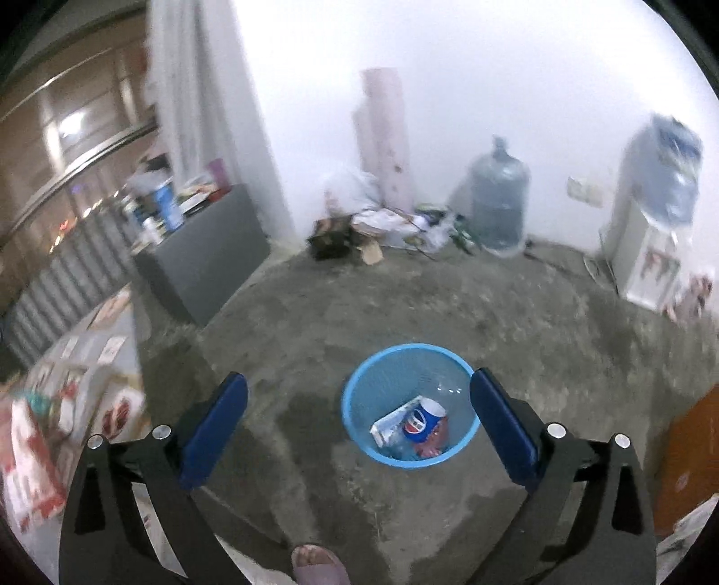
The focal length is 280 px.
<question>I need to know which is nearer the camera, the Pepsi bottle seen at (420, 423) or the spot at (392, 80). Reply in plain English.</question>
<answer>Weighing the Pepsi bottle seen at (420, 423) against the spot at (392, 80) for camera distance, the nearer is the Pepsi bottle seen at (420, 423).</answer>
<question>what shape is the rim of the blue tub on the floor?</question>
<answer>round</answer>
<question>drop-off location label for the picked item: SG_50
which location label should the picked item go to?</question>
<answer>the picked item should go to SG_50.</answer>
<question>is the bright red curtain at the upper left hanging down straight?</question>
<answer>the curtain is pale grey, not red</answer>
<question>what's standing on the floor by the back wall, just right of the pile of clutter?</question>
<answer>a big clear water jug</answer>
